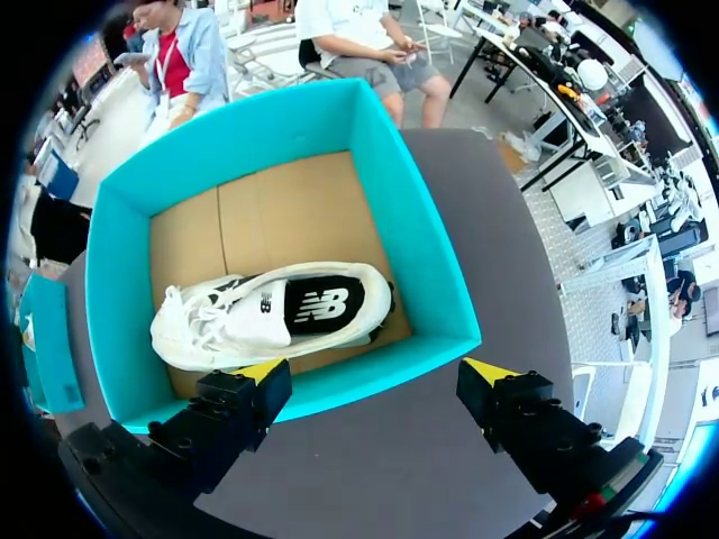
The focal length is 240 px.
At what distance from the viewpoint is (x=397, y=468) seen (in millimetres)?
253

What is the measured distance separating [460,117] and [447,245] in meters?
1.923

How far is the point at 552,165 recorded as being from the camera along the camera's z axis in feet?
3.362

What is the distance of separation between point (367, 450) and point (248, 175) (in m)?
0.422

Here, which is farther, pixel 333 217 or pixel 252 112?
pixel 333 217

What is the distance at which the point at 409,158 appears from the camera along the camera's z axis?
0.184 m

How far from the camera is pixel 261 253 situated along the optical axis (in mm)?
276

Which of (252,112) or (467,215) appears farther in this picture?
(467,215)

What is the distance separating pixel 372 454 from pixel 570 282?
1524 mm

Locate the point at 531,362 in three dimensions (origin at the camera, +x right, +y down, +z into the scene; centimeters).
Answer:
(26.7, 14.7, 32.2)

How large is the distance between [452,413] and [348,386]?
8.48 inches

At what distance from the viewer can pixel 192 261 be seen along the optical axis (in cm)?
25.4

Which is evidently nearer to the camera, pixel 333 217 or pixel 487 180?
pixel 333 217

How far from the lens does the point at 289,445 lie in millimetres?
237

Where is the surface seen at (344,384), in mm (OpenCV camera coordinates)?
(-24, 82, 165)

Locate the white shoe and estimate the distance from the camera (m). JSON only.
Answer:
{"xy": [246, 319], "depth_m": 0.173}

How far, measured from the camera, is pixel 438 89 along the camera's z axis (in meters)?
0.864

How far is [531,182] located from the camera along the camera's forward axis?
122.0 centimetres
